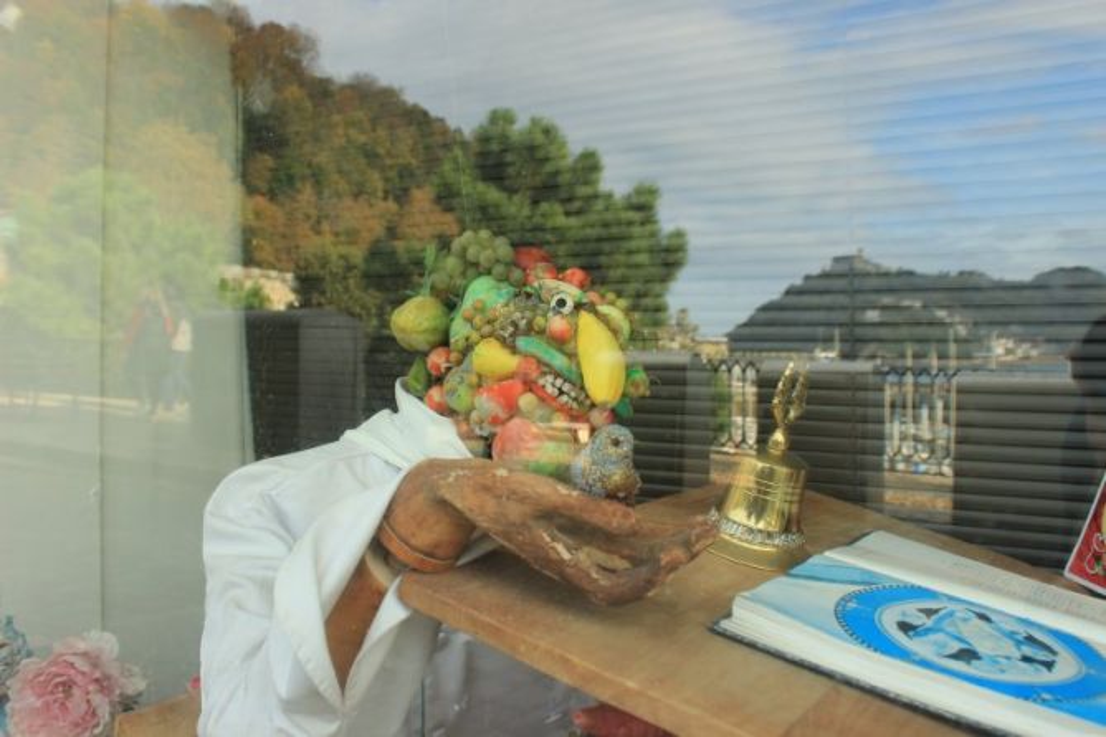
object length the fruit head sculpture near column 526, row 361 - 0.29 m
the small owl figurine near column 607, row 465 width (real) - 0.06 m
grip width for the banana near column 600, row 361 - 0.04 m
